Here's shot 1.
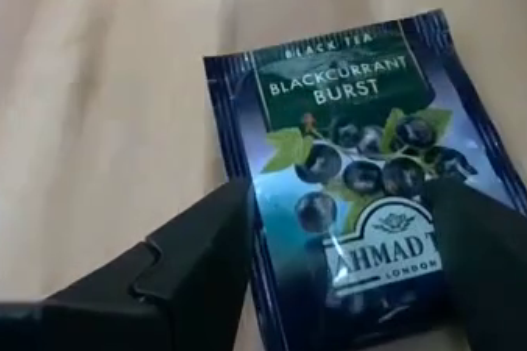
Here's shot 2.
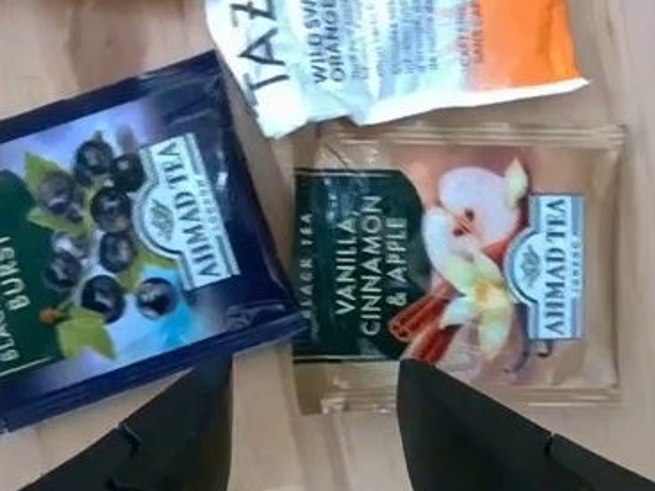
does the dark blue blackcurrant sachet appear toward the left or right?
left

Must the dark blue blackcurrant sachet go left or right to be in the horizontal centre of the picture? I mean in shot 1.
left

